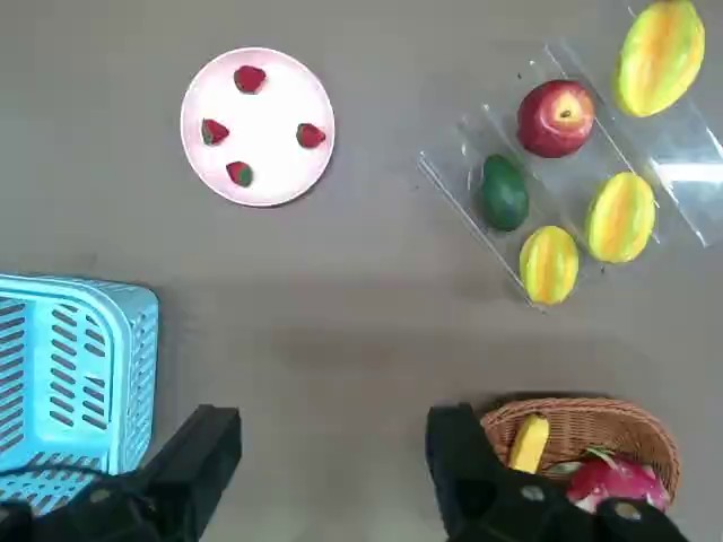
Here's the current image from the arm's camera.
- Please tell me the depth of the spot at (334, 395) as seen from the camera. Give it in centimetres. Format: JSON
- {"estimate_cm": 65.6}
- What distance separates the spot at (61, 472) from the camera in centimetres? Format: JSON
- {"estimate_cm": 58.9}
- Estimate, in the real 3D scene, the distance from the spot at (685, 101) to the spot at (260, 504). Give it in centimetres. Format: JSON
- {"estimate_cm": 86.5}
